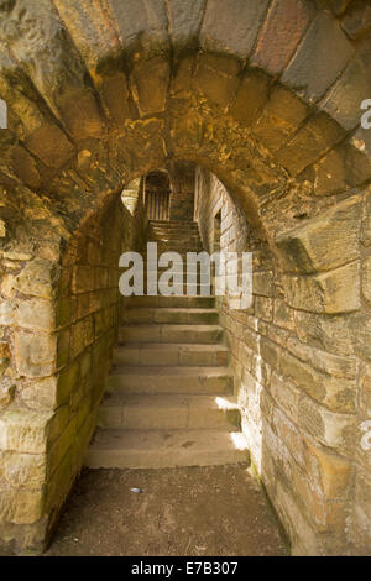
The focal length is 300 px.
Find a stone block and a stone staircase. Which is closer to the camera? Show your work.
Stone block: at (314, 61), depth ~ 124.7 cm
Stone staircase: at (170, 382), depth ~ 277.3 cm
Depths: 124.7 < 277.3
Closer: stone block
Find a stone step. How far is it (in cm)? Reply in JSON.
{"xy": [165, 449], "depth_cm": 227.0}
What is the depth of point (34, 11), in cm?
119.8
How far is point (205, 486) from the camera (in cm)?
206.7
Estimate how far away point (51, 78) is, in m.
1.248
